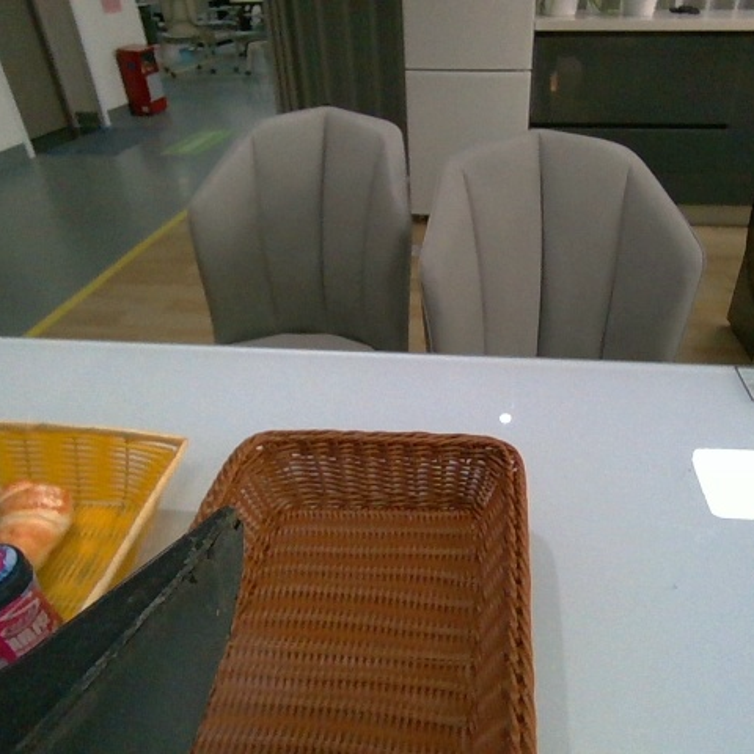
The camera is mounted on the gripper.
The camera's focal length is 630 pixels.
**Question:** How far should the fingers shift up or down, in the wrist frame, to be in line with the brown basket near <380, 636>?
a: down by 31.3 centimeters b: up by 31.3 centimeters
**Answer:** a

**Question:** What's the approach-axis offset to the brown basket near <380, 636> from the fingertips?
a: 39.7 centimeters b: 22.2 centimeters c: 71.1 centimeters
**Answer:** b

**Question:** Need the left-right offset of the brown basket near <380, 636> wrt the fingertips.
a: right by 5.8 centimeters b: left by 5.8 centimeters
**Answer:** b

